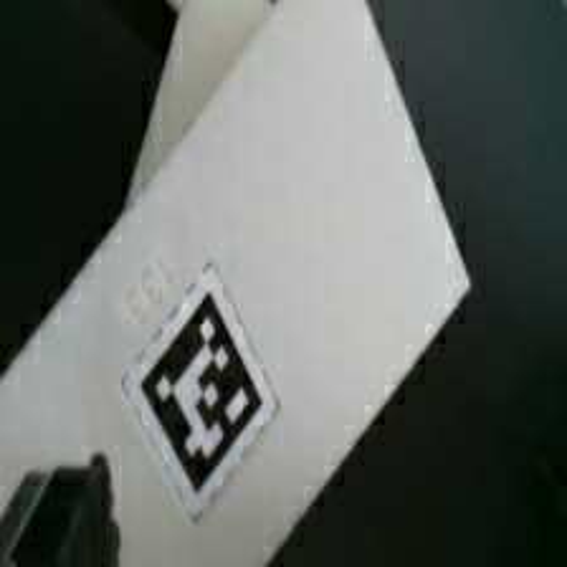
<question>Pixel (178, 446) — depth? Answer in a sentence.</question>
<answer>From the viewpoint of this photo, pixel (178, 446) is 9.4 centimeters away.</answer>
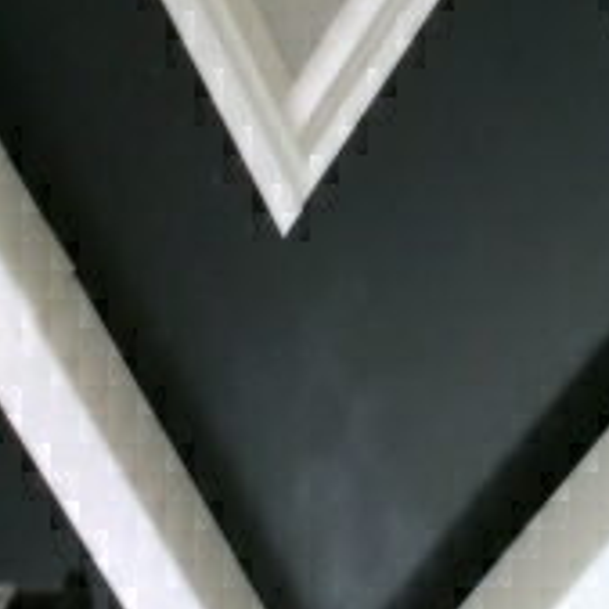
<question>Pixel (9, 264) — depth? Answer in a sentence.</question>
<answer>From the viewpoint of this photo, pixel (9, 264) is 17.9 centimeters away.</answer>
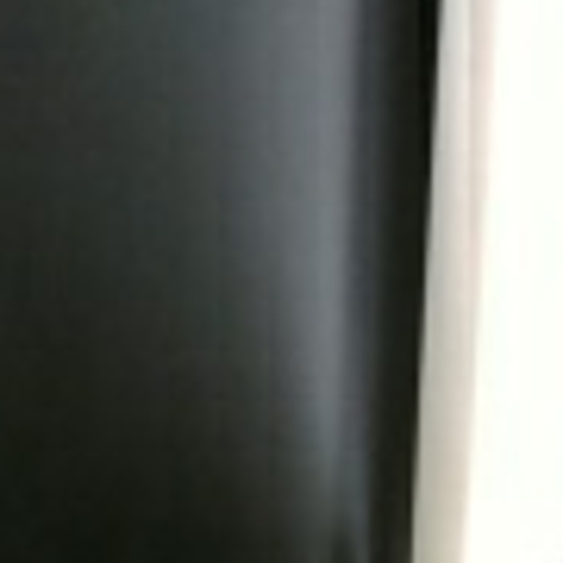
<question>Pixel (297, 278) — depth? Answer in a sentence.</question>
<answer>From the viewpoint of this photo, pixel (297, 278) is 21.3 centimeters away.</answer>
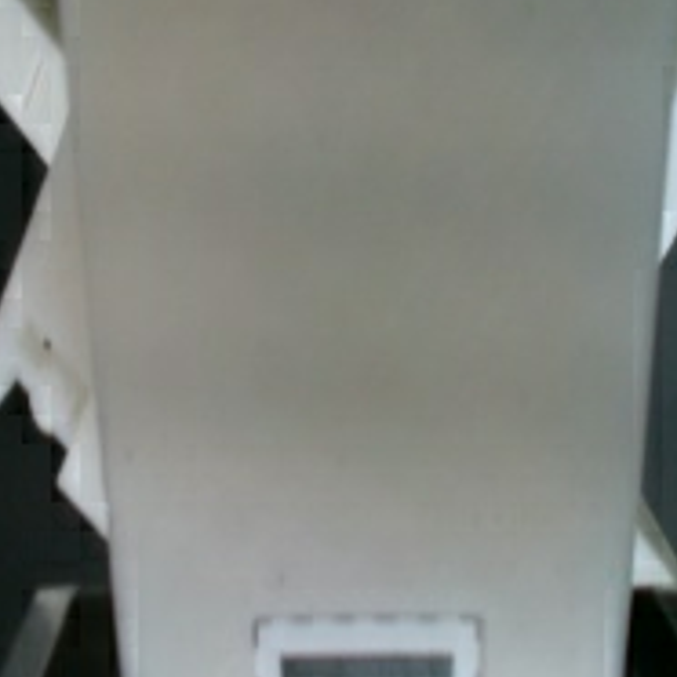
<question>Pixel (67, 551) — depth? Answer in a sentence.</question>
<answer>From the viewpoint of this photo, pixel (67, 551) is 24.5 centimeters away.</answer>
